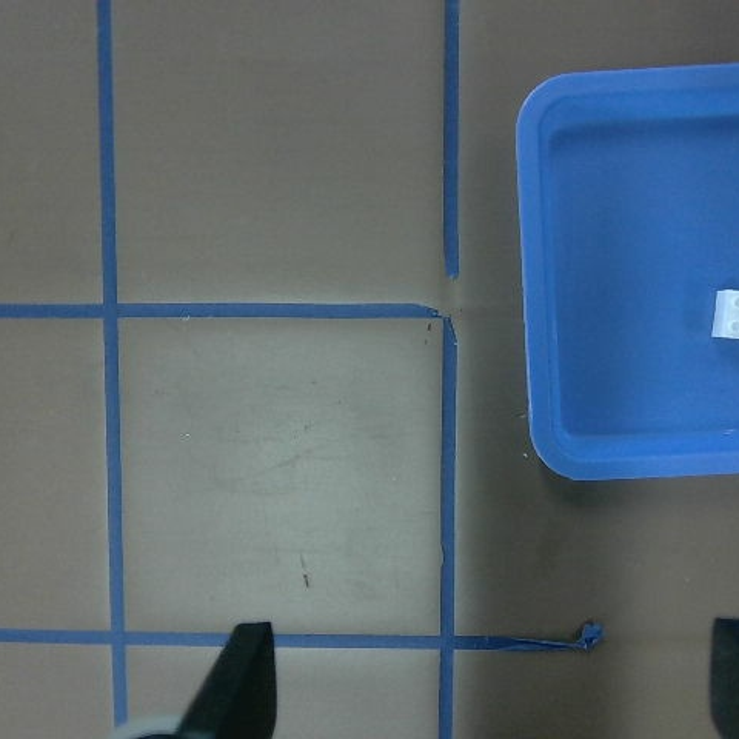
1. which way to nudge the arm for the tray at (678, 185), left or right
Right
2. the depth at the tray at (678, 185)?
Approx. 49.1 centimeters
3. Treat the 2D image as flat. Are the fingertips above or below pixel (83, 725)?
Above
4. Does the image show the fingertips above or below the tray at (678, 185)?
Below
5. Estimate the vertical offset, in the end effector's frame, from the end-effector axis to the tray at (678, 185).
15.0 centimeters up
